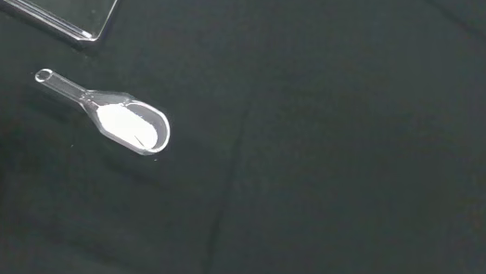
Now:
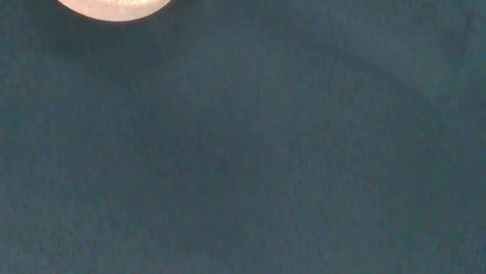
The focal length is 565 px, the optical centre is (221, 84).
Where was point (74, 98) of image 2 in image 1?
out of view
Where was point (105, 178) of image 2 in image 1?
out of view
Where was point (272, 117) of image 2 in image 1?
out of view
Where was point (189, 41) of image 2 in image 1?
out of view
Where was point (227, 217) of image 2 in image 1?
out of view
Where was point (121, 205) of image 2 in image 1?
out of view
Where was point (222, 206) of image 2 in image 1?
out of view
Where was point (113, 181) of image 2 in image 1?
out of view
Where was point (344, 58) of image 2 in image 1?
[109, 261]
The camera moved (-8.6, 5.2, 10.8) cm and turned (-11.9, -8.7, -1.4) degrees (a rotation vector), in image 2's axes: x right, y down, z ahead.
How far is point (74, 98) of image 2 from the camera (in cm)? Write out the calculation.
Same point in image 1: out of view, so can't triangulate
Depth by eye ≈ 26.0 cm
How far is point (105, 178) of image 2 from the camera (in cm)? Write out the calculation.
Same point in image 1: out of view, so can't triangulate
Depth by eye ≈ 26.0 cm
